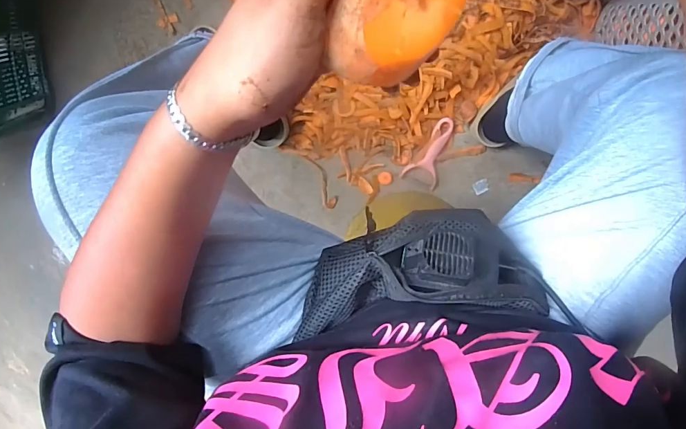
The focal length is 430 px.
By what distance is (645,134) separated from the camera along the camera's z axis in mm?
283

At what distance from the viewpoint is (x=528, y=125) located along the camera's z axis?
21.23 inches

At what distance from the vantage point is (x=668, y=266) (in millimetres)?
279

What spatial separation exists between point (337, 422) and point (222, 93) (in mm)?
156

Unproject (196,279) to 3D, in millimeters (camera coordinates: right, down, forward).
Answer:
(-118, 53, 326)

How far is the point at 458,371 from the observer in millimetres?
199

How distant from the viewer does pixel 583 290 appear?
324 mm

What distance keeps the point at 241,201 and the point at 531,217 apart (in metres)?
0.27

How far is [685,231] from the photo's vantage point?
265mm

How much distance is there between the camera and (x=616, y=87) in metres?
0.32

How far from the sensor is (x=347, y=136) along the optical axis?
72.4cm

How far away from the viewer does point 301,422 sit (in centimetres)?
19.1

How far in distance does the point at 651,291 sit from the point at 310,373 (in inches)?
11.51

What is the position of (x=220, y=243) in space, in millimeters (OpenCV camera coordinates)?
(-100, 24, 337)

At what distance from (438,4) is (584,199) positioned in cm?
25.6

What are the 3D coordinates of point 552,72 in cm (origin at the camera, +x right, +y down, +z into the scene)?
(29.0, -19.7, 51.7)
